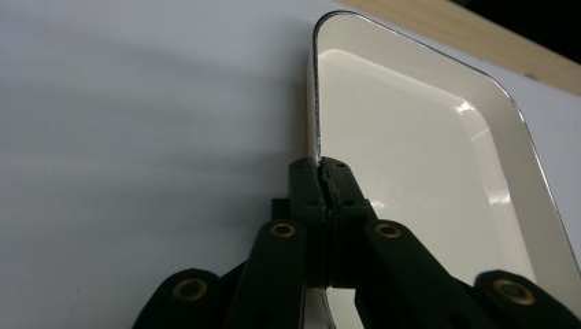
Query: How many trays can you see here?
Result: There is one tray.
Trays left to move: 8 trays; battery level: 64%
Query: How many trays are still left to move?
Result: 8 trays
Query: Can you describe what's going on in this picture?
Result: A black gripper with its jaws closed together is positioned at the edge of a shallow, off-white tray with a dark rim. The tray looks empty and rests on a pale surface, with a strip of light wood visible in the upper right.
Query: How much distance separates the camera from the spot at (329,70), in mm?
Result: Roughly 196 millimetres.
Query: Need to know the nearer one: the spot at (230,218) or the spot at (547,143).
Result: The spot at (230,218).
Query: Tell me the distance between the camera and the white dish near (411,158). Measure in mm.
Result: Roughly 203 millimetres.
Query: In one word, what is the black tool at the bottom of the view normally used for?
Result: Gripping
